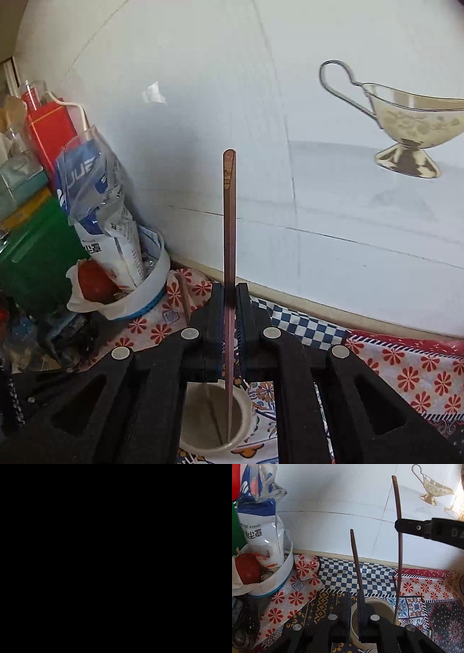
Pick the nearer of the white cup seen at (383, 604) and the point at (410, 621). Answer in a sentence. When the white cup seen at (383, 604) and the point at (410, 621) are compared by distance to the camera, the closer is the white cup seen at (383, 604).
Compared to the white bowl seen at (285, 572), how much farther from the lens is the point at (389, 548)? (Unit: centimeters) Answer in a sentence. Relative to the camera, the point at (389, 548) is deeper than the white bowl seen at (285, 572) by 7.0 cm.
Tell me: the point at (268, 612) or the point at (342, 558), which is nearer the camera? Answer in a sentence. Comparing the point at (268, 612) and the point at (342, 558), the smaller distance from the camera belongs to the point at (268, 612).
